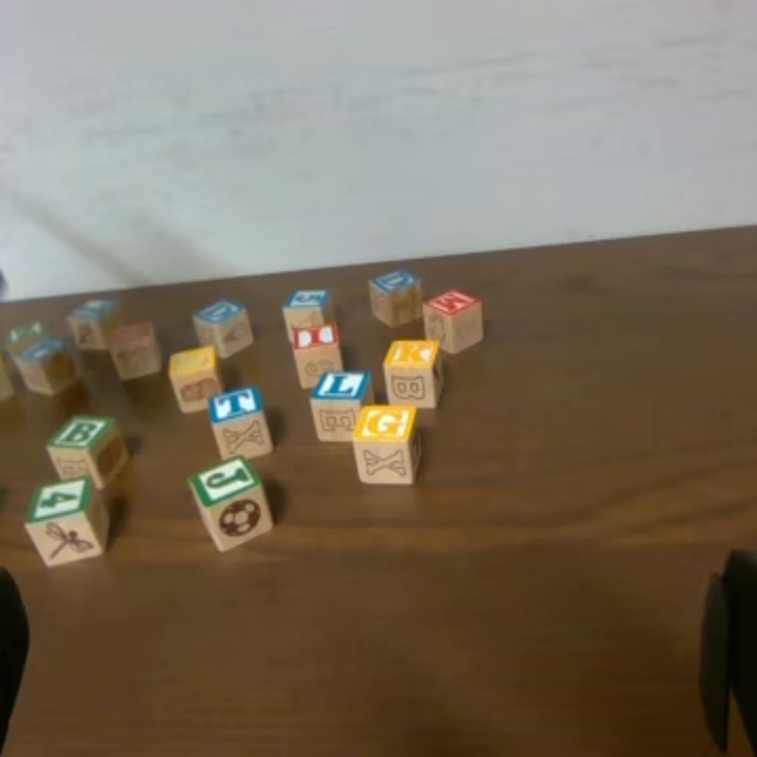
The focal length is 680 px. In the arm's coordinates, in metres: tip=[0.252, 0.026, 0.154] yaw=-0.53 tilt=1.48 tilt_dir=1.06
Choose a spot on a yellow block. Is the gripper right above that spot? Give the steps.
Yellow block: at (387, 421)
Going straight down, the gripper lands: below the picture
Offset right in the picture ≈ -0.003 m
Offset up in the picture ≈ 0.231 m
Picture right, in the arm's axes = (cos(yaw), sin(yaw)) = (cos(-0.53), sin(-0.53)) = (0.863, -0.506)
Picture up, in the arm's axes = (-sin(yaw), cos(yaw)) = (0.506, 0.863)
Move = offset right * picture right + offset up * picture up = -0.003 * (0.863, -0.506) + 0.231 * (0.506, 0.863) = (0.114, 0.201) m
Goal = tip + move = (0.252, 0.026) + (0.114, 0.201) = (0.366, 0.227) m
Length of the move = sqrt(0.114^2 + 0.201^2) = 0.231 m
Lined up (within 0.02 m)? 0.231 >= 0.02, so no
